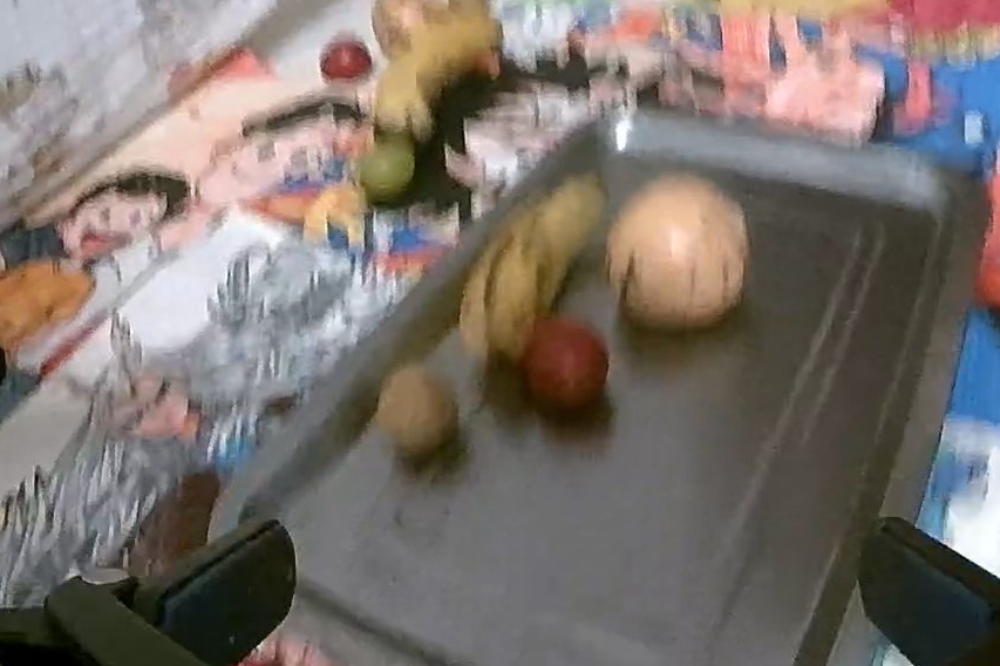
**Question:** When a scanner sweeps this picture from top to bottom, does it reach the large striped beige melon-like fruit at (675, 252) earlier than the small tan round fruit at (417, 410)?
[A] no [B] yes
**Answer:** B

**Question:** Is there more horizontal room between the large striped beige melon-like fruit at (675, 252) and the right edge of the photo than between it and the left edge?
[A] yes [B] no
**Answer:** B

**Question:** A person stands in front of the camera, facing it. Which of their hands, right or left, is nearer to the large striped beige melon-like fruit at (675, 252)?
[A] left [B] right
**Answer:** A

